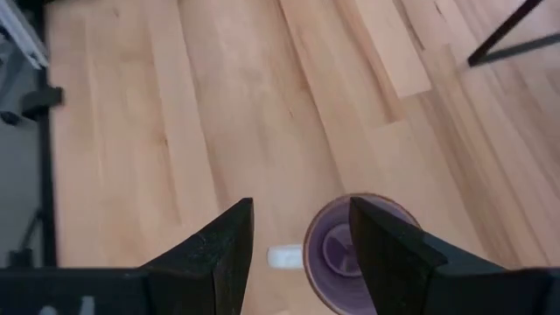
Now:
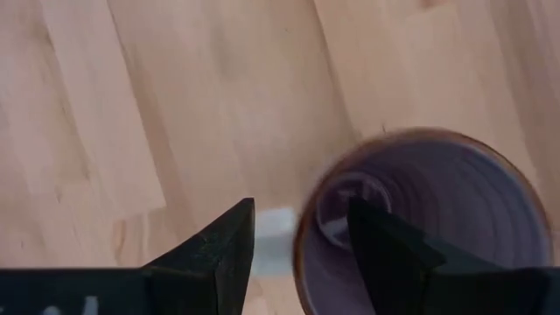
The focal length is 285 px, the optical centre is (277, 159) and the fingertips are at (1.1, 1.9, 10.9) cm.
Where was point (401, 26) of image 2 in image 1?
[374, 133]
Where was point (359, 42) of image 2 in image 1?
[348, 140]
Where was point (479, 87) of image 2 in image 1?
[428, 171]
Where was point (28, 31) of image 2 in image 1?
[155, 139]
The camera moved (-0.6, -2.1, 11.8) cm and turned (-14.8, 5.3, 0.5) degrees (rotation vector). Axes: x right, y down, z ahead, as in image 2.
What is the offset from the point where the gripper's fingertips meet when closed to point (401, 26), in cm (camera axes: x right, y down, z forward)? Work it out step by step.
Same point in image 1: (374, 133)
Lens distortion: small
With the camera's turn undone = (374, 133) rotated by (14.8, -5.3, -0.5) degrees = (349, 56)
Shift in x = 349 − 401 = -52 px
Pixels from centre = 349 − 277 = 72 px
Depth = (focal length × move right − pixels from centre × move ahead) / shift = (285 × (-0.6) − 72 × 11.8) / (-52) = (-171 − 849.6) / (-52) = -1020.6 / (-52) = 19.6 cm
Right of the camera ≈ 8.6 cm
Down from the camera ≈ -9.3 cm
Offset = (right, down, depth) − fingertips = (8.6, -9.3, 19.6) − (1.1, 1.9, 10.9) = (7.5, -11.2, 8.7) cm
If I closed now, would that point be between the fingertips? no
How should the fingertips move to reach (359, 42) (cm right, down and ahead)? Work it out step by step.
Same point in image 1: (348, 140)
Lens distortion: small
With the camera's turn undone = (348, 140) rotated by (14.8, -5.3, -0.5) degrees = (323, 64)
Shift in x = 323 − 359 = -36 px
Pixels from centre = 323 − 277 = 46 px
Depth = (focal length × move right − pixels from centre × move ahead) / shift = (285 × (-0.6) − 46 × 11.8) / (-36) = (-171 − 542.8) / (-36) = -713.8 / (-36) = 19.8 cm
Right of the camera = (x − centre x) × depth / focal length = (359 − 277) × 19.8 / 285 = 5.7 cm
Down from the camera = (y − centre y) × depth / focal length = (42 − 159) × 19.8 / 285 = -8.1 cm
Offset = (right, down, depth) − fingertips = (5.7, -8.1, 19.8) − (1.1, 1.9, 10.9) = (4.6, -10.0, 8.9) cm
If I closed now, would that point be between the fingertips? no
